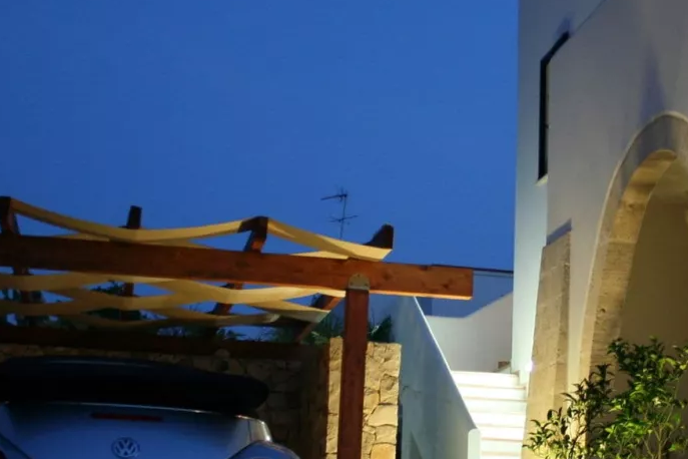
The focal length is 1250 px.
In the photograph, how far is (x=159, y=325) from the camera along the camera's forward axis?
12345mm

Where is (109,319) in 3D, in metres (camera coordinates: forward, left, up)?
(12.75, 2.36, -0.91)

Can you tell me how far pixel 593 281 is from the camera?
958 centimetres

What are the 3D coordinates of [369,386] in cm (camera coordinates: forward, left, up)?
(1084, -22, -136)

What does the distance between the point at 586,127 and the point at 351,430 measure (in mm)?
3509

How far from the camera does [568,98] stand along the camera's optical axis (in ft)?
36.1

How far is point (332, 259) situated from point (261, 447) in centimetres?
342

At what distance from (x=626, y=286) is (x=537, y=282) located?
366cm

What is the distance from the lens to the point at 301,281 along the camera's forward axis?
28.9 ft

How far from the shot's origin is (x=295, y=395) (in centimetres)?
1266

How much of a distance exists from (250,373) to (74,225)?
4.39 meters

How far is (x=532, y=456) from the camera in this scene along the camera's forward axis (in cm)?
997

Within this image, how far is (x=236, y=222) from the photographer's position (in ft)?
27.2

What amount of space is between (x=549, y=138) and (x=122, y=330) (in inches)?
182

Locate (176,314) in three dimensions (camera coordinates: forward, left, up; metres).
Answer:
(11.71, 1.55, -0.79)

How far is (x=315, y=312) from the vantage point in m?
11.5

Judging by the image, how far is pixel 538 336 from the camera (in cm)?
1067
